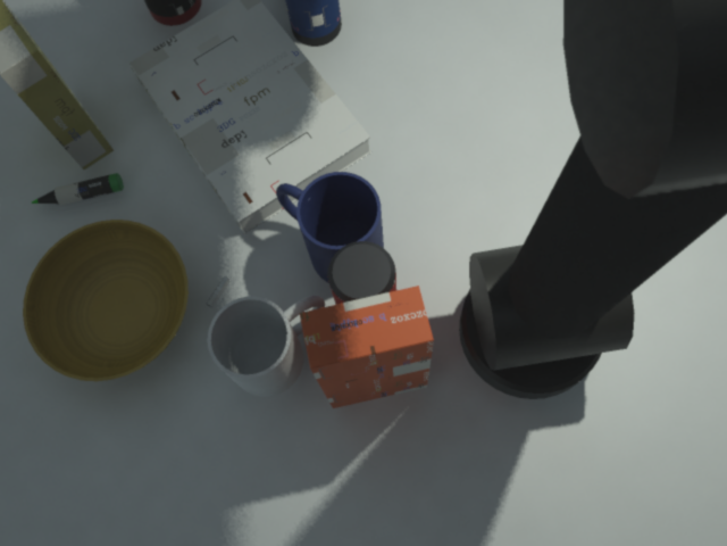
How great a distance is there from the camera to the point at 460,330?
667mm

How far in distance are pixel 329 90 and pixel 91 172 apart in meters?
0.26

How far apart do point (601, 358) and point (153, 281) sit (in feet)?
1.40

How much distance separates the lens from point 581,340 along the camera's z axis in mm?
557

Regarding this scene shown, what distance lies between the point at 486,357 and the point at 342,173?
0.20 metres

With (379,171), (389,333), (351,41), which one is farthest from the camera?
(351,41)

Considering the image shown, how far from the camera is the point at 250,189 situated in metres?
0.71

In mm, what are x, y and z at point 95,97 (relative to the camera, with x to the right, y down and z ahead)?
(-292, -192, 793)

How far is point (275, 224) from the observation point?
0.73 meters

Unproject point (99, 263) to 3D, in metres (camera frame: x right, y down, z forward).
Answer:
(-0.259, -0.010, 0.713)

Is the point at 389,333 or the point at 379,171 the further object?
the point at 379,171

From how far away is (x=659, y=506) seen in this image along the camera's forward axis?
62.5 centimetres

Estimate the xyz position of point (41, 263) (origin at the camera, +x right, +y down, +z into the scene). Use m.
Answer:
(-0.302, -0.009, 0.679)

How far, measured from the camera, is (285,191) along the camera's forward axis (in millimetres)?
649

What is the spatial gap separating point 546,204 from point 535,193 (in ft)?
1.05

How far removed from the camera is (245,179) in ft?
2.35

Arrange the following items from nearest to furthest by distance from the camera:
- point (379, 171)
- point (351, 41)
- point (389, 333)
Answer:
point (389, 333) < point (379, 171) < point (351, 41)

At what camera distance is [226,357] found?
66.0 cm

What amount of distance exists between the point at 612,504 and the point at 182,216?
48.0cm

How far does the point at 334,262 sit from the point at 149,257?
0.23m

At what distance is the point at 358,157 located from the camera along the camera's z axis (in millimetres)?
748
